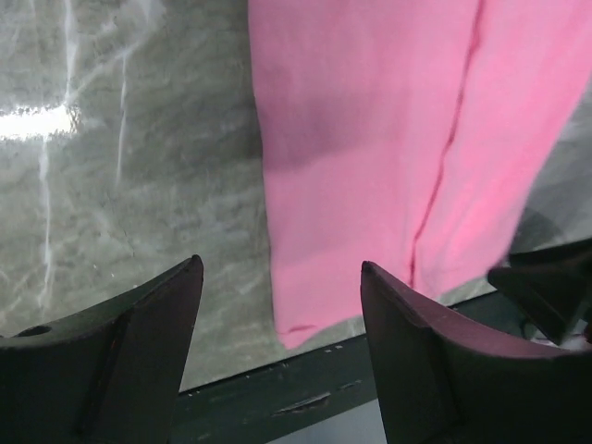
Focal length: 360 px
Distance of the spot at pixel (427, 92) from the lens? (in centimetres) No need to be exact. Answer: approx. 21 centimetres
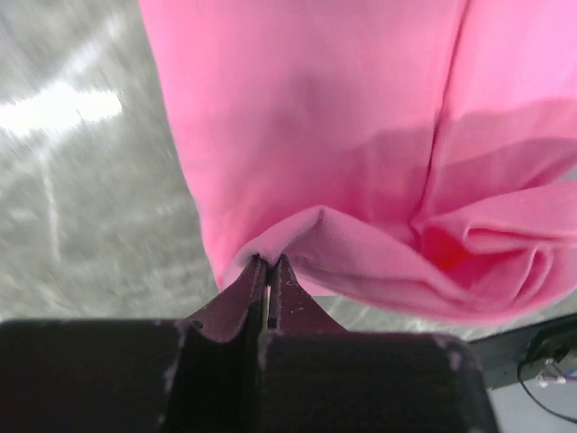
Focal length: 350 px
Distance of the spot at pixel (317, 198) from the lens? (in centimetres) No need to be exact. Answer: approx. 18 centimetres
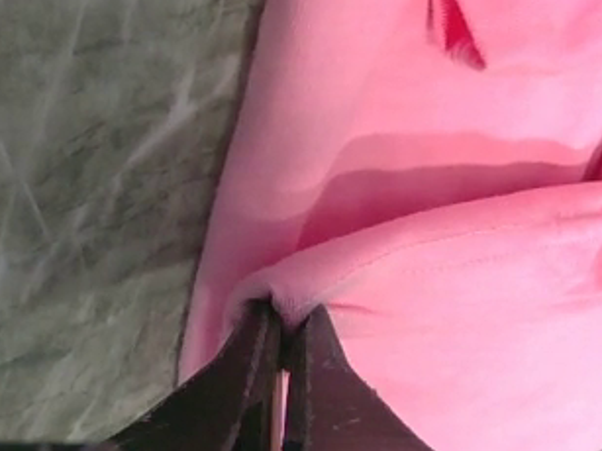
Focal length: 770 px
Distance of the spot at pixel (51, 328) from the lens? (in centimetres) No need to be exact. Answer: approx. 15 centimetres
